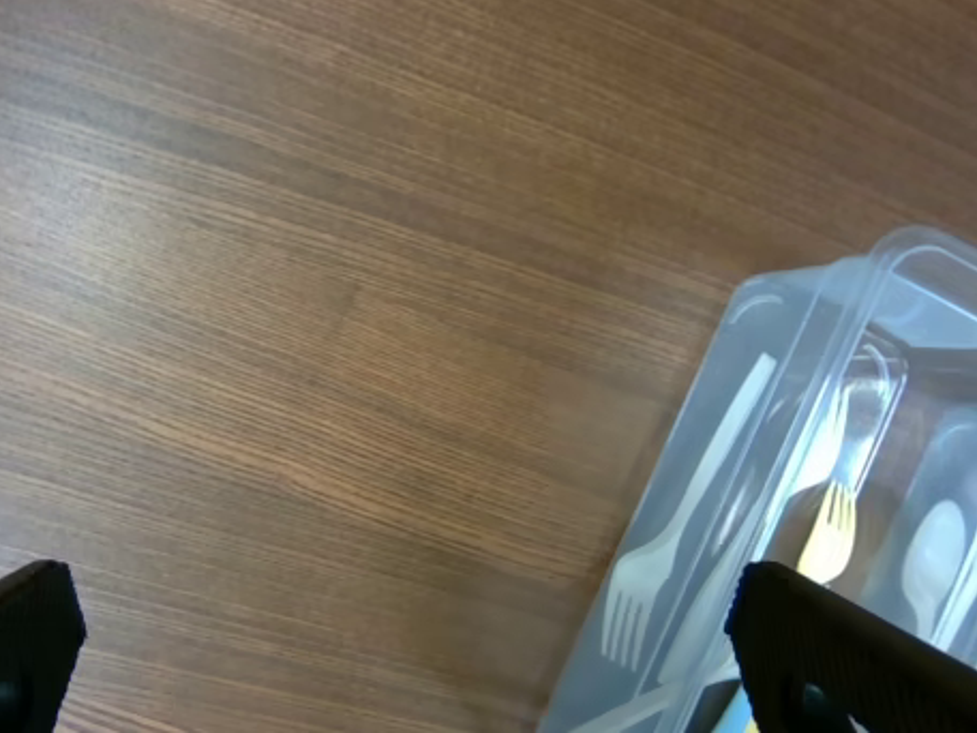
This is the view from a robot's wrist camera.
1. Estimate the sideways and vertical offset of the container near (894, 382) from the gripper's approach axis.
9.9 inches to the right, 4.0 inches down
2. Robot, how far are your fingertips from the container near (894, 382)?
approximately 14.4 inches
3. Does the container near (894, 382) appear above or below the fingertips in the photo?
above
